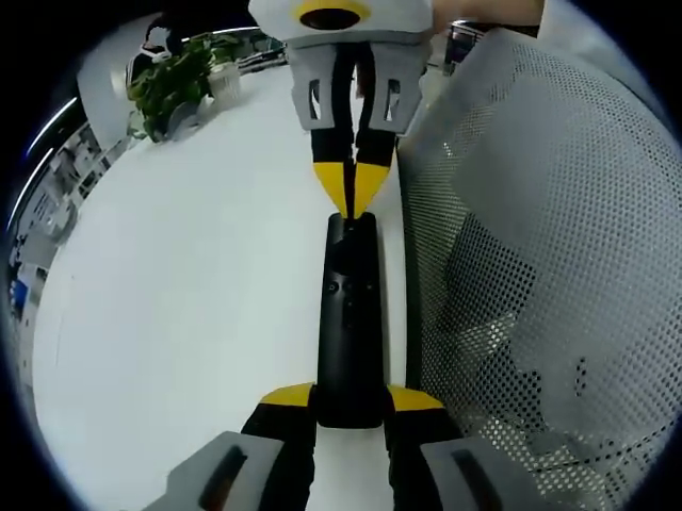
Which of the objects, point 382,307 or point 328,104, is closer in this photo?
point 328,104

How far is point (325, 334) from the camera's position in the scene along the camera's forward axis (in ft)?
0.418

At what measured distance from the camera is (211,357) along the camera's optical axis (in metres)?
0.130

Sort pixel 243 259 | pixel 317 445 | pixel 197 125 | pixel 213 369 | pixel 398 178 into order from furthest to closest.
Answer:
pixel 197 125, pixel 398 178, pixel 243 259, pixel 213 369, pixel 317 445

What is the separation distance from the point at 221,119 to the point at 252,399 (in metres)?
0.541

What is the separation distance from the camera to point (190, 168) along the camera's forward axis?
25.2 centimetres

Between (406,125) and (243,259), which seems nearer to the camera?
(406,125)

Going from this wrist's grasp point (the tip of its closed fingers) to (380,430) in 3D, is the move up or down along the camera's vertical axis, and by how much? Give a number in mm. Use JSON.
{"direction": "down", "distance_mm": 44}

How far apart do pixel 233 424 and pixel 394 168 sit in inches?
10.68

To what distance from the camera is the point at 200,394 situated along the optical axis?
115 millimetres

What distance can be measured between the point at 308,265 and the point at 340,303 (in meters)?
0.047

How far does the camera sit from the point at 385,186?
0.678 feet

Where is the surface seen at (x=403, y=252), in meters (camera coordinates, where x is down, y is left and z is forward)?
(-0.015, -0.039, 0.168)

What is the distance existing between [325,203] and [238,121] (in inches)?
13.31

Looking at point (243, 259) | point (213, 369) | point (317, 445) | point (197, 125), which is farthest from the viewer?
point (197, 125)

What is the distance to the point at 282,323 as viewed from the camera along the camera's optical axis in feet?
0.472

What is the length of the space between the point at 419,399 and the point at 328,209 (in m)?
0.164

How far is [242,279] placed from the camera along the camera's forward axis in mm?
160

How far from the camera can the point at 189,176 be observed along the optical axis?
0.241 m

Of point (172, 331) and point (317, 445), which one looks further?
point (172, 331)

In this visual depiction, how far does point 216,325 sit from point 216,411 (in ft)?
0.210

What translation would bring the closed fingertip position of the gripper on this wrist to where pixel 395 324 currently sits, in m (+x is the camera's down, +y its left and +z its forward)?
(-0.017, -0.031, 0.018)

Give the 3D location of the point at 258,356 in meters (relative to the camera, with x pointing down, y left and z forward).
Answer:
(0.055, 0.062, 0.132)

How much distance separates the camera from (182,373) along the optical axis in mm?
121

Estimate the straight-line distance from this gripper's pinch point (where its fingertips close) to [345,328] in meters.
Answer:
0.019

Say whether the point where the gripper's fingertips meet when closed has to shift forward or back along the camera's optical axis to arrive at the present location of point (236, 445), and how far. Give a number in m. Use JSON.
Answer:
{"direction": "back", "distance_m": 0.081}

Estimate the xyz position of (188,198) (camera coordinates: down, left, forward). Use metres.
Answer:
(-0.092, 0.204, 0.215)
